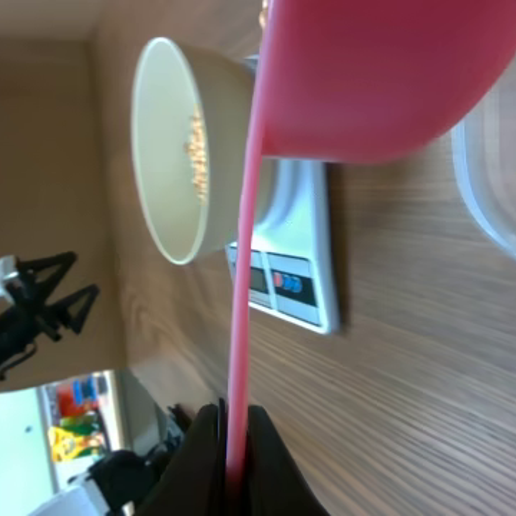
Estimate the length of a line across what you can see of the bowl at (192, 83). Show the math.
Physical size ≈ 16.3 cm
Opposite edges: (172, 260), (197, 48)
Size in pixels = √((197 − 172)² + (260 − 48)²) = 213 px
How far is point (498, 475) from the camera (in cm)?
25.1
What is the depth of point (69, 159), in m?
1.079
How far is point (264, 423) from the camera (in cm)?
8.3
